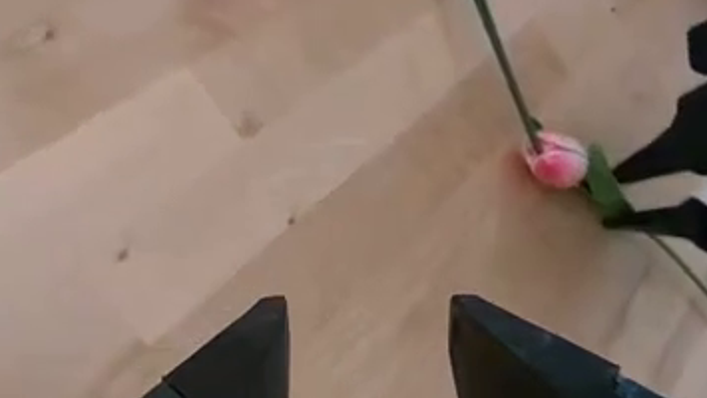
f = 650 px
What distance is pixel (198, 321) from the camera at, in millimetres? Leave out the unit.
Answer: 284
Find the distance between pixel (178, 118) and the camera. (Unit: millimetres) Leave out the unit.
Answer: 301
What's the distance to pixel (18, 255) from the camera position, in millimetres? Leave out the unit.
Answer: 249
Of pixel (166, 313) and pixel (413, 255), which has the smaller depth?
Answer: pixel (166, 313)
